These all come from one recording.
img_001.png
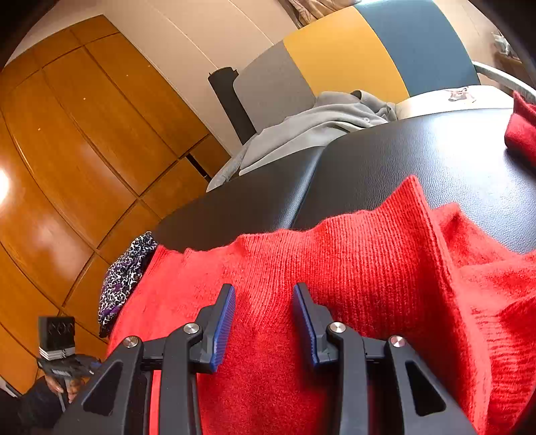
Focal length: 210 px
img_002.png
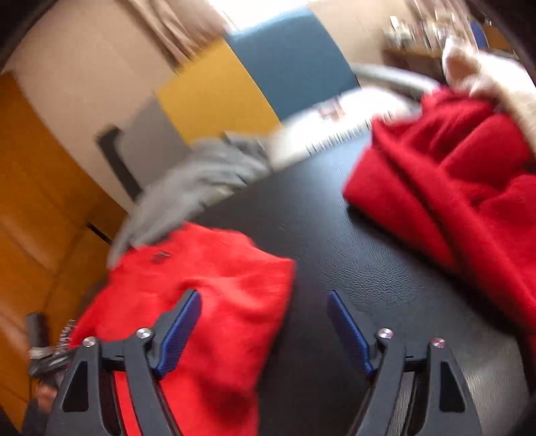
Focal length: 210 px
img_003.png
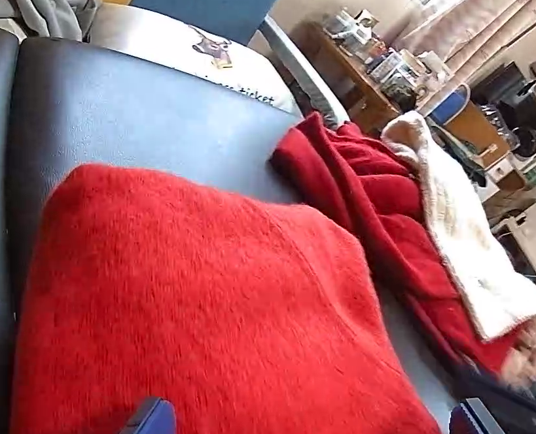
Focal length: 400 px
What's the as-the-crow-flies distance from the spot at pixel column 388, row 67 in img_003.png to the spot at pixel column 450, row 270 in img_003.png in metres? 1.052
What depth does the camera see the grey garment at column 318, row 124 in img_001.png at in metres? 0.592
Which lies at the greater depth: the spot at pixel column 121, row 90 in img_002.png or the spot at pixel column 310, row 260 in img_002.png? spot at pixel column 121, row 90 in img_002.png
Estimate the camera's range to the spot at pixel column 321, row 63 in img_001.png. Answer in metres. 0.596
